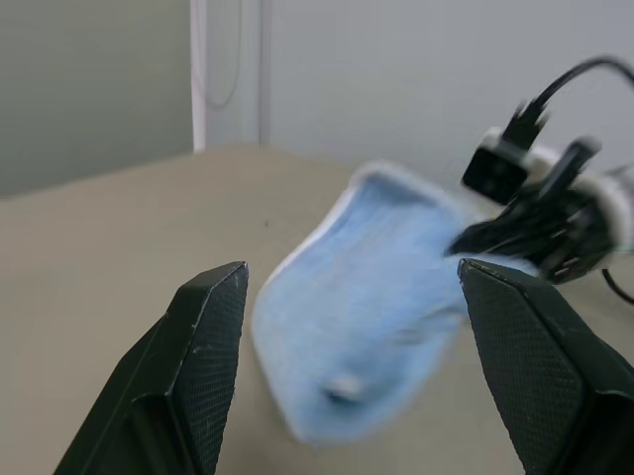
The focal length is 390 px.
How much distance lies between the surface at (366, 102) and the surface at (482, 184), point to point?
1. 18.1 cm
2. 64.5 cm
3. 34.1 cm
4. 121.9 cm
2
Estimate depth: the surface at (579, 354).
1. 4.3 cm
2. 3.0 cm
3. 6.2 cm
3
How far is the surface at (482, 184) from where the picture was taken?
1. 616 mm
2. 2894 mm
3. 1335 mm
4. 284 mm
4
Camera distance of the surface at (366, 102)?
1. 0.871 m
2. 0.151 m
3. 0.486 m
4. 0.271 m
1
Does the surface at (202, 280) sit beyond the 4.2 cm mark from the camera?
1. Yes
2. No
1
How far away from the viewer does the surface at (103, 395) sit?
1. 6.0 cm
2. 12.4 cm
1
